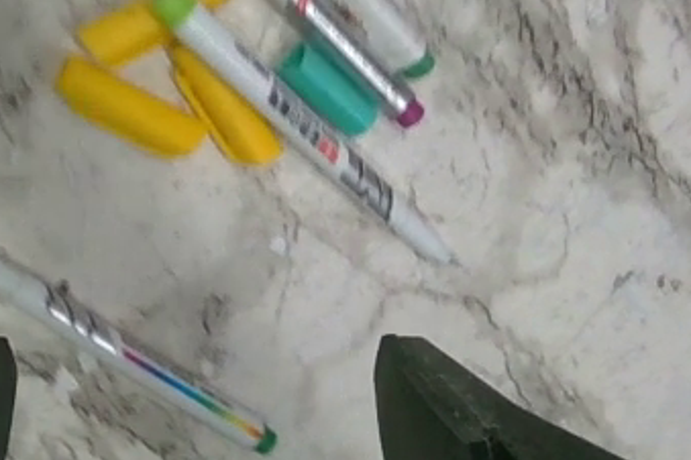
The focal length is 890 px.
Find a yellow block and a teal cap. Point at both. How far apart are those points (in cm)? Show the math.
Yellow block: at (239, 129), depth ≈ 24.3 cm
Teal cap: at (310, 72), depth ≈ 24.4 cm
Gap in the image plane ≈ 2.5 cm
Depth gap = 24.4 - 24.3 = 0.1 cm
Distance = √(gap in the image plane² + depth gap²) = √(2.5² + 0.1²) = 2.5 cm
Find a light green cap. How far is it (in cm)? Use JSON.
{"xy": [174, 3], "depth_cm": 21.8}
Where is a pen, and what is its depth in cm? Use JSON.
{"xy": [29, 292], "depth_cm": 24.7}
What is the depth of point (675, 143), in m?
0.299
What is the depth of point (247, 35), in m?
0.246
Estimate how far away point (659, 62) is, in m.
0.286
